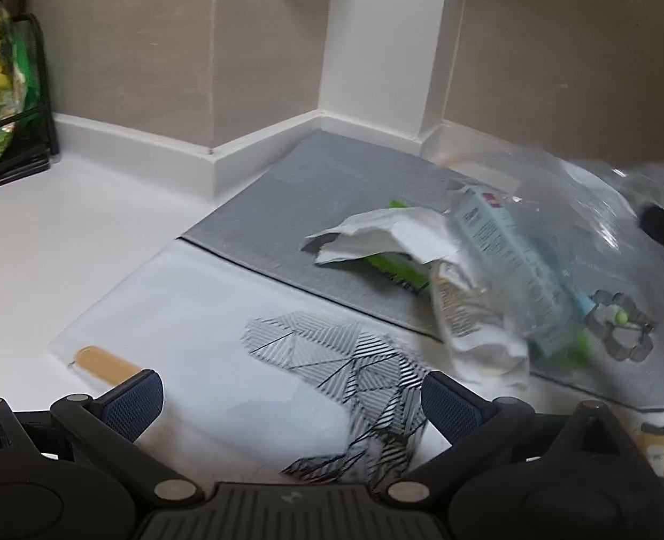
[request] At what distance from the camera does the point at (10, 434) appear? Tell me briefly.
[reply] Estimated at 62 mm.
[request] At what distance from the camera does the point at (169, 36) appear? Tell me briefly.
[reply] I'd estimate 319 mm.
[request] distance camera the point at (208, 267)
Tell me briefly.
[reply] It's roughly 301 mm from the lens.
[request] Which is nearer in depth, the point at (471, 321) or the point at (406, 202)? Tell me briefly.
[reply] The point at (471, 321) is in front.
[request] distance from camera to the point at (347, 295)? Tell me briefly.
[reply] Roughly 301 mm from the viewpoint.
